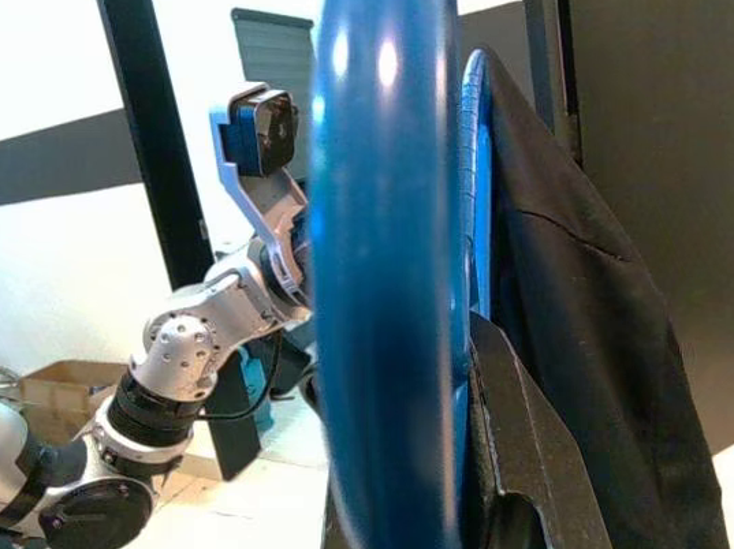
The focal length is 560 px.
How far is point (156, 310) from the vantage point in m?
0.36

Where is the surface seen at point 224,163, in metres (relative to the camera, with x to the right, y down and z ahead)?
(-0.081, -0.064, 0.318)

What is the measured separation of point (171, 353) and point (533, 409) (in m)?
0.32

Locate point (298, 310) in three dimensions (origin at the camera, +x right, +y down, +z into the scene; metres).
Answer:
(-0.044, 0.023, 0.361)

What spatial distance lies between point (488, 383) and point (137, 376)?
0.34 meters

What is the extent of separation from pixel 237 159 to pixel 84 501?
0.24 metres

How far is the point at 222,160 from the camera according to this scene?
1.041 ft

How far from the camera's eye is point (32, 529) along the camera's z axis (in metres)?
0.37

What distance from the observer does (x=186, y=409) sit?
1.269ft

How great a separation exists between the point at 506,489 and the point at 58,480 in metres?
0.39

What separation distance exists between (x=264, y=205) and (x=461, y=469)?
28.8 cm

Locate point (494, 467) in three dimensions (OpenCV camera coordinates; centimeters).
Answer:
(1.5, 2.3, 6.6)

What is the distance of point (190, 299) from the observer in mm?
357

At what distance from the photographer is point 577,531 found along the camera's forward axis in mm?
62

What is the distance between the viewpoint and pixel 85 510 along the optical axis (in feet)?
1.22

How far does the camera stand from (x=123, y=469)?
1.254 ft

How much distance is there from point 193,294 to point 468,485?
1.047 feet

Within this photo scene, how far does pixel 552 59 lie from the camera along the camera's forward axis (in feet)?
3.03
